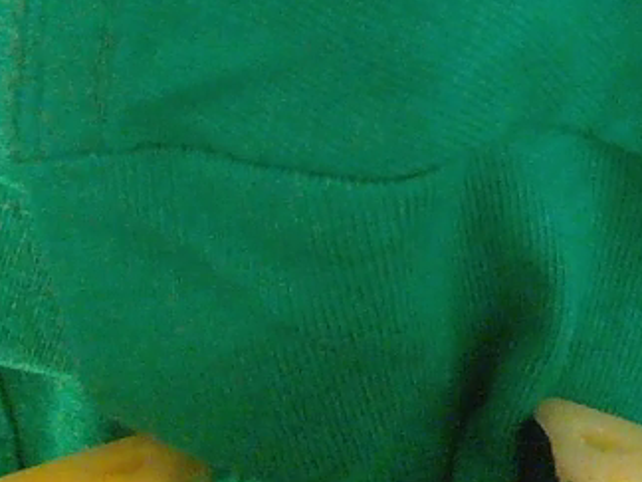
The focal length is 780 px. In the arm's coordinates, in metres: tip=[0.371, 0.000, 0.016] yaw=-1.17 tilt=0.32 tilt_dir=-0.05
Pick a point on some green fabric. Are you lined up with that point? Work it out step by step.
Green fabric: at (333, 70)
Going straight down, the gripper lands at: (358, 441)
Error right in the image ≈ -0.002 m
Error up in the image ≈ 0.044 m
Image right, in the arm's axes = (cos(yaw), sin(yaw)) = (cos(-1.17), sin(-1.17)) = (0.390, -0.921)
Image up, in the arm's axes = (-sin(yaw), cos(yaw)) = (0.921, 0.390)
Move = error right · image right + error up · image up = -0.002 · (0.390, -0.921) + 0.044 · (0.921, 0.390) = (0.040, 0.019) m
New position = tip + move = (0.371, 0.000) + (0.040, 0.019) = (0.411, 0.019) m
Distance to move = √(0.040² + 0.019²) = 0.044 m
Lined up (within 0.02 m)? 0.044 ≥ 0.02, so no
